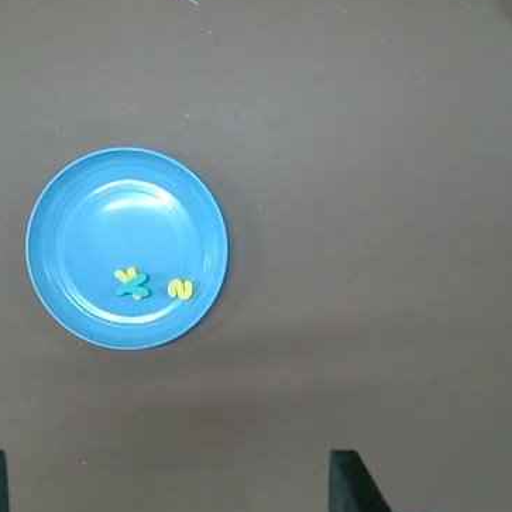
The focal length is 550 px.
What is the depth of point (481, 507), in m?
0.570
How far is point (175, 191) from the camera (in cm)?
54.2
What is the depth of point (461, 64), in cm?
54.1
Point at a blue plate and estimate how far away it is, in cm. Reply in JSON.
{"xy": [116, 215], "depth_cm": 54.8}
